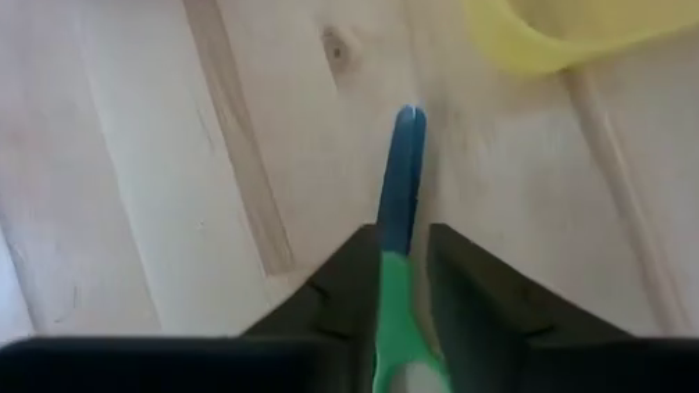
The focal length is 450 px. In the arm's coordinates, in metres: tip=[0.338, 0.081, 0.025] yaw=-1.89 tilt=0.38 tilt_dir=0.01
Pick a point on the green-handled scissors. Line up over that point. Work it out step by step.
Green-handled scissors: pixel (402, 206)
Where the gripper would land: (411, 223)
Gap right in the picture ≈ -0.003 m
Gap up in the picture ≈ 0.005 m
Picture right, in the arm's axes = (cos(yaw), sin(yaw)) = (cos(-1.89), sin(-1.89)) = (-0.314, -0.949)
Picture up, in the arm's axes = (-sin(yaw), cos(yaw)) = (0.949, -0.314)
Move = gap right · picture right + gap up · picture up = -0.003 · (-0.314, -0.949) + 0.005 · (0.949, -0.314) = (0.006, 0.001) m
Goal = tip + move = (0.338, 0.081) + (0.006, 0.001) = (0.344, 0.082) m
Length of the move = √(0.006² + 0.001²) = 0.006 m
Lined up before moving (within 0.02 m)? 0.006 < 0.02, so yes
